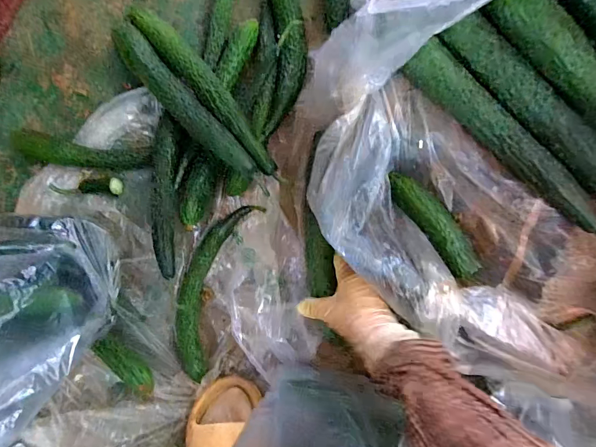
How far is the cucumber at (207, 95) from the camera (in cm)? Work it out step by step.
Edges: (131, 7), (277, 172)
Real size ≈ 29.5 cm
Size in the image = √((277 − 131)² + (172 − 7)²) = 220 px
Focal length ≈ 380 px
Depth = focal length × real size ÷ size in the image = 380 × 29.5 ÷ 220 = 51.0 cm
